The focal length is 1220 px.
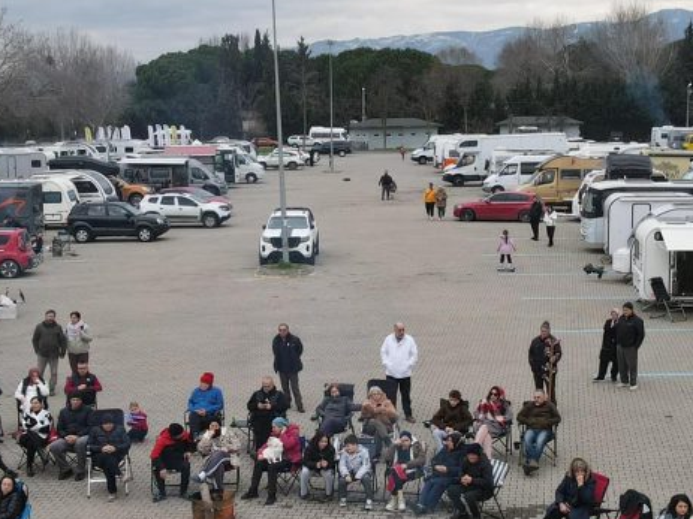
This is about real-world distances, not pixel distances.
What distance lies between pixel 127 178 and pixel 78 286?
23.7 meters

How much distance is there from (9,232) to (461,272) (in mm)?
11736

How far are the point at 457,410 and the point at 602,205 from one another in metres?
21.0

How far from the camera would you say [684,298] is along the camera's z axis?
24.4m

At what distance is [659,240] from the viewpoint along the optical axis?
2451 centimetres

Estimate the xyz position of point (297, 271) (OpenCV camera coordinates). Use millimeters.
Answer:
(-1274, 317, 31481)

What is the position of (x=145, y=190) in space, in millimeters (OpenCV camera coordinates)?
(-8132, -2774, 49681)

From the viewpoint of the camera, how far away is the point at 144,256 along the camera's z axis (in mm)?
35752

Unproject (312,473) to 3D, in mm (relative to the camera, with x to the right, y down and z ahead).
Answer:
(-397, 2466, 13985)

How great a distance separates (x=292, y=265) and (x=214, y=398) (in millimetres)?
17071

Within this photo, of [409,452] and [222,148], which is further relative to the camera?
[222,148]

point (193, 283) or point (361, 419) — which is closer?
point (361, 419)

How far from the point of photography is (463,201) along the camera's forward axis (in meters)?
49.2

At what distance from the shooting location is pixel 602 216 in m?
33.8

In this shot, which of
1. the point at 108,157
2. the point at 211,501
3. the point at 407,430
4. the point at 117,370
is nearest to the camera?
the point at 211,501

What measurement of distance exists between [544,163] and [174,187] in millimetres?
14948

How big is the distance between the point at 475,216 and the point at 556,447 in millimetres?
28925

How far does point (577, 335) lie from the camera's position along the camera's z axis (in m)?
22.6

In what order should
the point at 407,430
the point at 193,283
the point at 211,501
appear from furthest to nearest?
1. the point at 193,283
2. the point at 407,430
3. the point at 211,501

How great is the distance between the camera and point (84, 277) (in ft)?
103

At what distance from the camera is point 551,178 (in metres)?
47.0

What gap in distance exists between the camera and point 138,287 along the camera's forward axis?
29357 millimetres

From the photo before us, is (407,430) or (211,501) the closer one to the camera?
(211,501)
